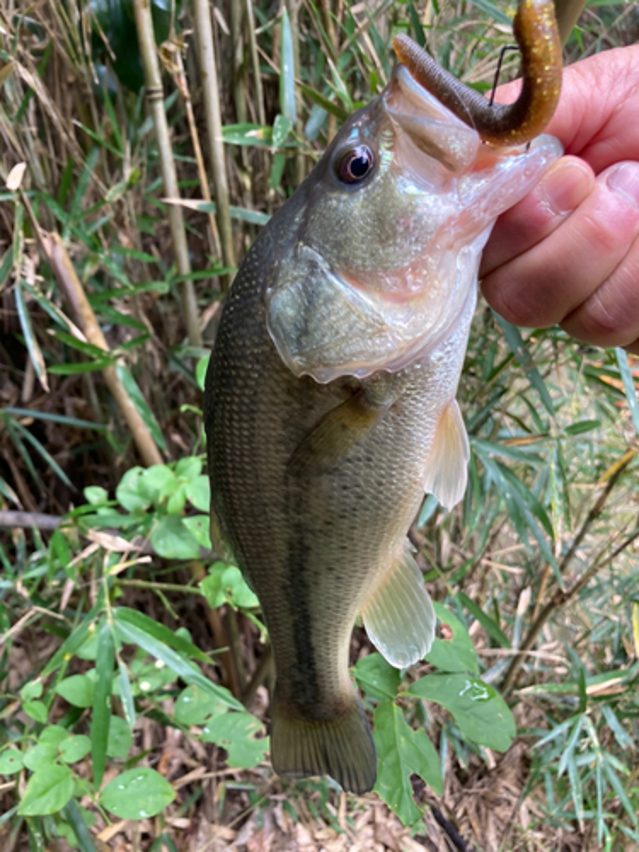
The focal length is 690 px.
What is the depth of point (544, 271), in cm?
28.0
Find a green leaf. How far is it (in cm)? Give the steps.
Location: (103, 701)
Edge pixels: (96, 788), (106, 621)
Span in pixels = sqrt((106 - 96)^2 + (788 - 621)^2) = 167 px
Real span: about 9.0 cm
Distance = focal length * real span / span in pixels = 690 * 9.0 / 167 = 37.2 cm
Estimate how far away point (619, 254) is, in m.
0.272
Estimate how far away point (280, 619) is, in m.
0.334
